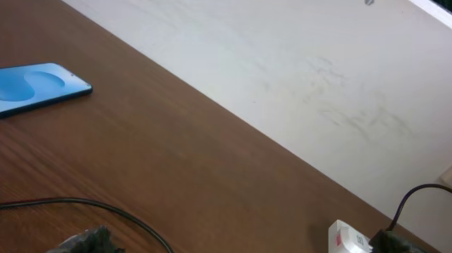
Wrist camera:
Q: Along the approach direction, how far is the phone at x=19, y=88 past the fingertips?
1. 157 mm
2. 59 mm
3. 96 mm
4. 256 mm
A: 4
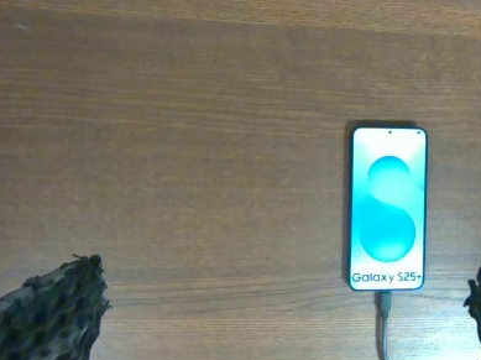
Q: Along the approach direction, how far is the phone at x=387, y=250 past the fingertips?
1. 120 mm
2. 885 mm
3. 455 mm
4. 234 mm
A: 4
